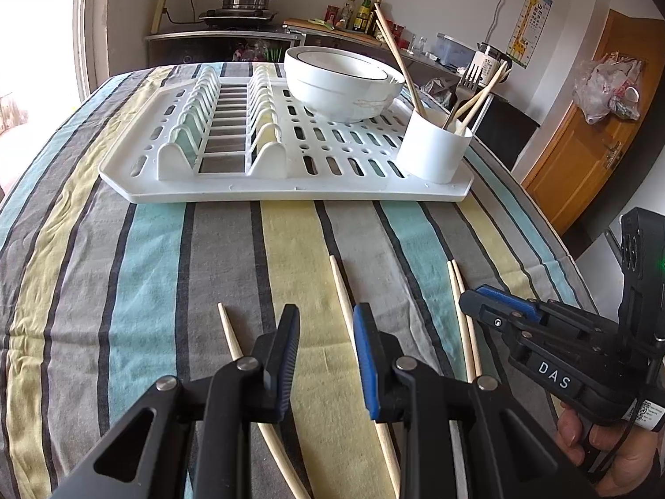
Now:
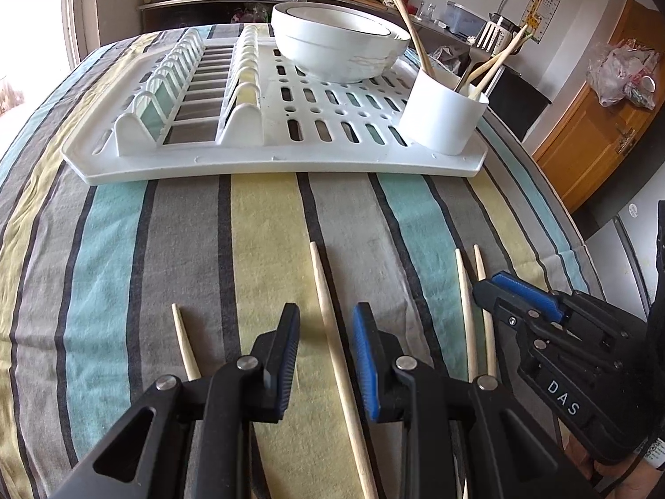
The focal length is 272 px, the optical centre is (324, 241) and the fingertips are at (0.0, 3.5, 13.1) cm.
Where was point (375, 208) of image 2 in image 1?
[379, 229]
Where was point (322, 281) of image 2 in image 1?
[341, 285]
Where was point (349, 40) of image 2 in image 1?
[353, 85]
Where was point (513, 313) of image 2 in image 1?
[498, 316]
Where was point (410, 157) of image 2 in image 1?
[407, 186]
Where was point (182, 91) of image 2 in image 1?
[207, 126]
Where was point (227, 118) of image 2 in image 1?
[254, 153]
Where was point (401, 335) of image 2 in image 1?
[406, 328]
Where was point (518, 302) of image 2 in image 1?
[501, 307]
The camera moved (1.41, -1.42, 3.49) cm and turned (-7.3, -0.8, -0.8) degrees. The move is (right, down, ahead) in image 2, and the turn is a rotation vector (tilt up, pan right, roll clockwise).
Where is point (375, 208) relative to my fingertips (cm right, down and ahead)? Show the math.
Match in image 1: (379, 229)
Lens distortion: too large to triangulate
Depth ≈ 17.5 cm
Right of the camera = (x - centre x) * depth / focal length = (375 - 324) * 17.5 / 272 = 3.3 cm
Down from the camera = (y - centre y) * depth / focal length = (208 - 241) * 17.5 / 272 = -2.1 cm
From the fingertips = (right, down, depth) - fingertips = (3.3, -2.1, 17.5) - (0.0, 3.5, 13.1) = (3.3, -5.6, 4.4) cm
Between the fingers? no
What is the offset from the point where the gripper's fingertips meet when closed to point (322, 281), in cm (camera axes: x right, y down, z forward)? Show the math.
Match in image 1: (341, 285)
Lens distortion: small
Without the rotation = (341, 285) rotated by (7.3, 0.8, 0.8) degrees = (344, 250)
Disparity in y = 250 - 281 = -31 px
Pixels from centre = 250 - 241 = 9 px
Depth = (focal length * move down - pixels from centre * move ahead) / disparity = (272 * (-1.42) - 9 * 3.49) / (-31) = (-386.24 - 31.41) / (-31) = -417.65 / (-31) = 13.5 cm
Right of the camera = (x - centre x) * depth / focal length = (322 - 324) * 13.5 / 272 = -0.1 cm
Down from the camera = (y - centre y) * depth / focal length = (281 - 241) * 13.5 / 272 = 2.0 cm
From the fingertips = (right, down, depth) - fingertips = (-0.1, 2.0, 13.5) - (0.0, 3.5, 13.1) = (-0.1, -1.5, 0.4) cm
Between the fingers? maybe
